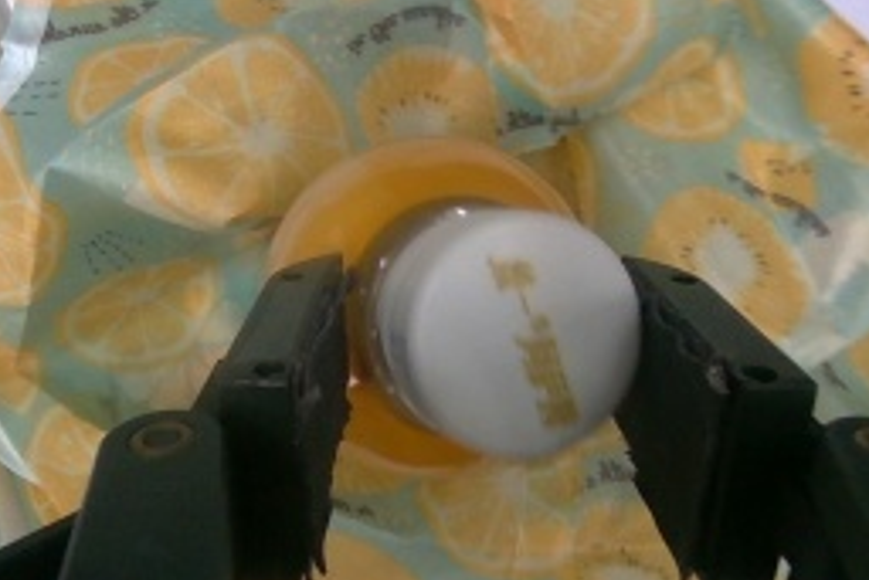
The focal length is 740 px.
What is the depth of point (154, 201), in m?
0.151
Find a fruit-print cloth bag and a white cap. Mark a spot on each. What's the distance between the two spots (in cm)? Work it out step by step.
Fruit-print cloth bag: at (616, 42), depth ≈ 19.3 cm
White cap: at (504, 296), depth ≈ 8.6 cm
Offset across the image ≈ 7.8 cm
Depth offset = 19.3 - 8.6 = 10.7 cm
Distance = √(offset across the image² + depth offset²) = √(7.8² + 10.7²) = 13.2 cm
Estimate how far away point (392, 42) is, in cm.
17.8
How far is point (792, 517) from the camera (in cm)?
7.4
